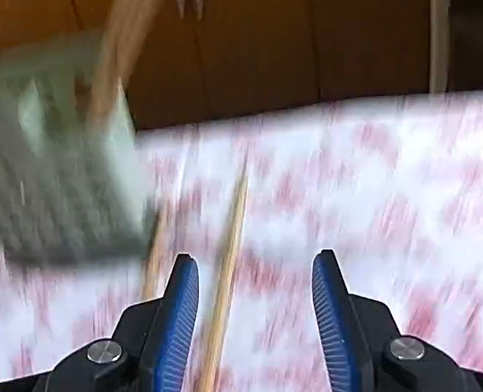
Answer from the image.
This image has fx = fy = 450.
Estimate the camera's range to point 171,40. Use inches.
54.9 inches

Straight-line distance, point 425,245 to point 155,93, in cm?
135.6 centimetres

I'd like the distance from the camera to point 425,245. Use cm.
29.1 centimetres

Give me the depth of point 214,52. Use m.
1.428 metres

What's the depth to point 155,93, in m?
1.517 metres

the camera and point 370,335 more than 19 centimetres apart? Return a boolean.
False

